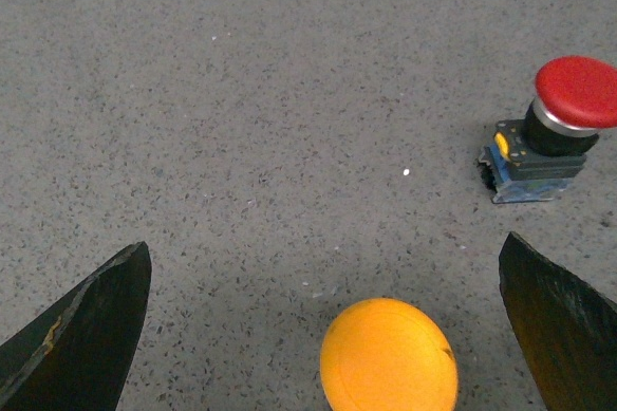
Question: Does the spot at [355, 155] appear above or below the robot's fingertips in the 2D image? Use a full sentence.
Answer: In the 2D image, the spot at [355, 155] is above the robot's fingertips.

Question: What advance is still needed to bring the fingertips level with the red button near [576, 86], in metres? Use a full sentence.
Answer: The approach-axis offset between the TCP and the red button near [576, 86] is 0.087 metres.

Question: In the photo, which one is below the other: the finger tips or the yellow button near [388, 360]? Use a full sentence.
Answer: In the photo, the yellow button near [388, 360] is below the finger tips.

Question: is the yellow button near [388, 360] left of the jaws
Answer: No.

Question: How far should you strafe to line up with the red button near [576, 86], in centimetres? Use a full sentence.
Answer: The left/right displacement of the red button near [576, 86] relative to the tool tip is 11.3 centimetres to the right.

